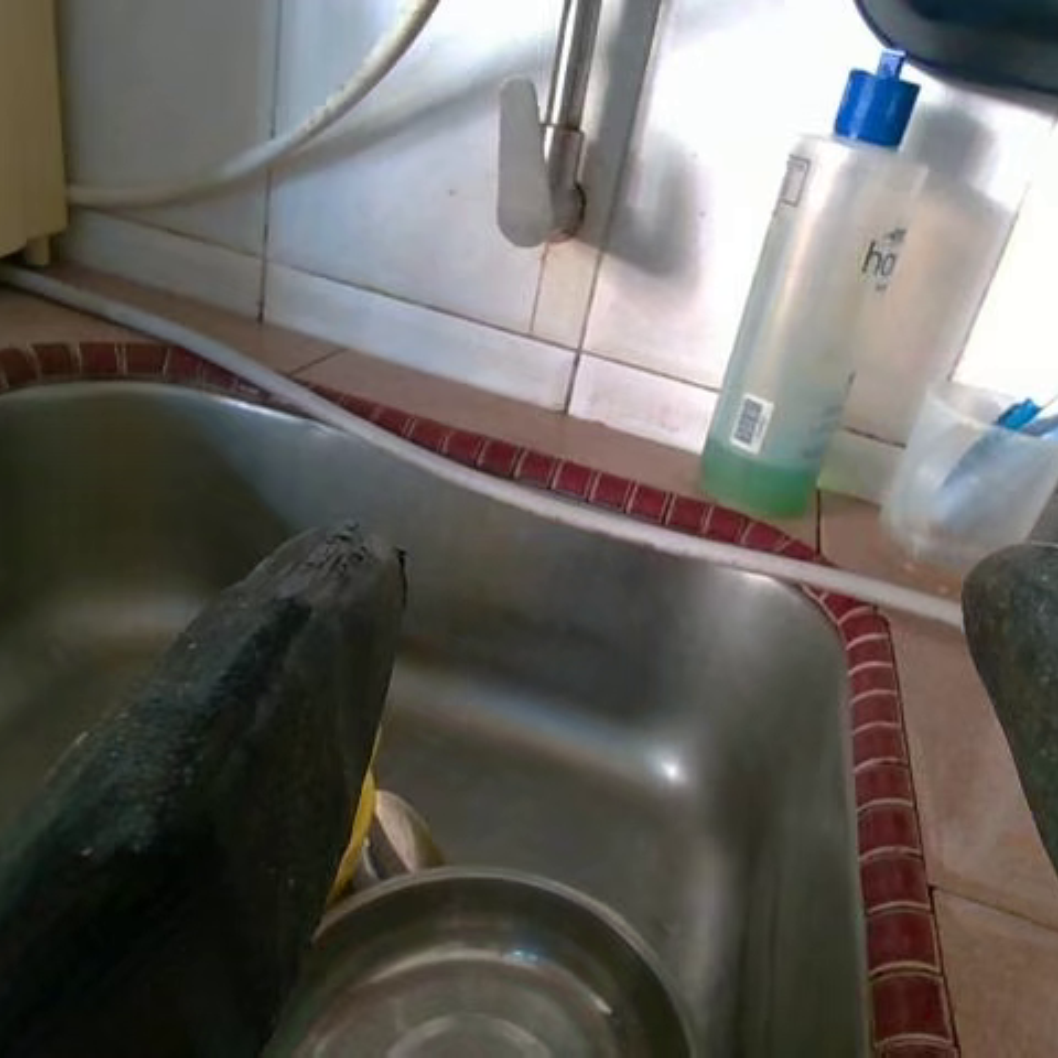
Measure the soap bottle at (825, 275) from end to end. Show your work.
Real span ~ 20.8 cm
Edge pixels: (756, 512), (891, 51)
Apparent span = sqrt((891 - 756)**2 + (512 - 51)**2) = 480 px
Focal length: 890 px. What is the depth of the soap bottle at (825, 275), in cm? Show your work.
Depth = focal length * real span / apparent span = 890 * 20.8 / 480 = 38.6 cm
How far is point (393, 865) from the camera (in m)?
0.372
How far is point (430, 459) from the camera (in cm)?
42.1
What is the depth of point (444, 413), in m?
0.467
